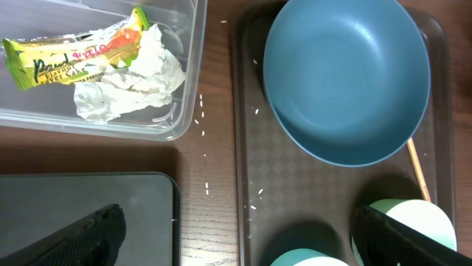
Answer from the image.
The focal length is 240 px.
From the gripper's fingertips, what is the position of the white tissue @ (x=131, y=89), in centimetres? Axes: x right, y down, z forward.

(-9.8, -7.5, 12.6)

